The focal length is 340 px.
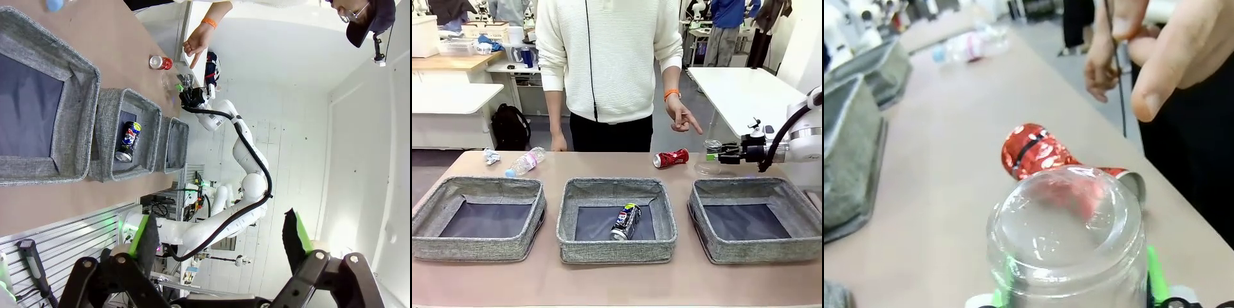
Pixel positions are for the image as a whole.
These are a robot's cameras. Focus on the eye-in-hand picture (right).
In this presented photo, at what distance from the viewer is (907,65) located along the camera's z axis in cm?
76.7

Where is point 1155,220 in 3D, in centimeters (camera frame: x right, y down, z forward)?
(9.2, 4.8, 23.8)

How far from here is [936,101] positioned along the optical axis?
1.859 ft

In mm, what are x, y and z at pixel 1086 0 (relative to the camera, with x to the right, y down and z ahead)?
(505, -1433, 2992)

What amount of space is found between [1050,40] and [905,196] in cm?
369.6

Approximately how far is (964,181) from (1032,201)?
23.2 centimetres

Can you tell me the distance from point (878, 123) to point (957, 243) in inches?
12.11

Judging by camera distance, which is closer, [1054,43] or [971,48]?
[971,48]

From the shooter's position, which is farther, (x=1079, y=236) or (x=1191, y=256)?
(x=1191, y=256)

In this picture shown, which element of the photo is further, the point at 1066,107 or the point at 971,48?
the point at 971,48

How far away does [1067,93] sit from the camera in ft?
1.493

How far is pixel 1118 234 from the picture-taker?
0.107m

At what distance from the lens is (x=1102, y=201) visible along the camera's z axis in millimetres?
117

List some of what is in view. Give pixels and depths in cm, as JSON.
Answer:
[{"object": "cup", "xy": [1065, 227], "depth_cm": 11.3}]

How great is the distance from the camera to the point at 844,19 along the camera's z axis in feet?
5.464

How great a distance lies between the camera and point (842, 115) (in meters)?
0.359

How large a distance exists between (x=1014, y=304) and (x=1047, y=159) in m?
0.154

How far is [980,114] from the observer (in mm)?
471
